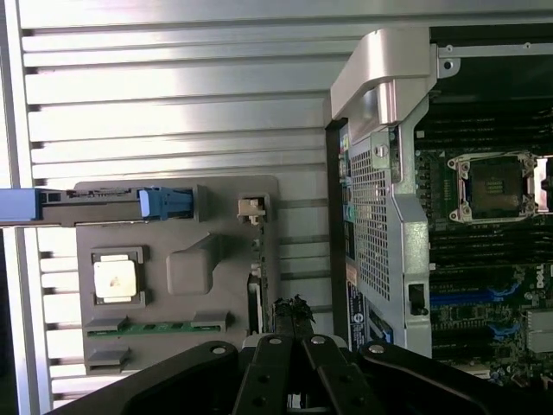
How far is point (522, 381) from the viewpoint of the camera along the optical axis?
0.371m

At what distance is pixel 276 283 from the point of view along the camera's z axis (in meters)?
0.375

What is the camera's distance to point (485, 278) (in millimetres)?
364

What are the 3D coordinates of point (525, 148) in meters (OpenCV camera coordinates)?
(0.268, -0.068, 0.360)

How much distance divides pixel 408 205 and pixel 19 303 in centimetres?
41.1

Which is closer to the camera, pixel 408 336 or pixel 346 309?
pixel 408 336

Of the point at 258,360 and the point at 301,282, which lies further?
the point at 301,282

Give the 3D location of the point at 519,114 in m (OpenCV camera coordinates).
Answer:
(0.260, -0.103, 0.358)

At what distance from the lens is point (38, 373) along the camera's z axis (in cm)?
37.5

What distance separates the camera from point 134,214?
217 mm

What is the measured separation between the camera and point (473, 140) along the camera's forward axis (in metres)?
0.359

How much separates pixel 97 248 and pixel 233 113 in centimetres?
20.3

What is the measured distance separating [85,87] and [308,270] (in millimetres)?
315

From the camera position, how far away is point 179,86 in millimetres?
368

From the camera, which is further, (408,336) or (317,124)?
(317,124)

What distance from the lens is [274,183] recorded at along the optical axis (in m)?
0.371

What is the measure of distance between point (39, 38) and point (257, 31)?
0.237 meters
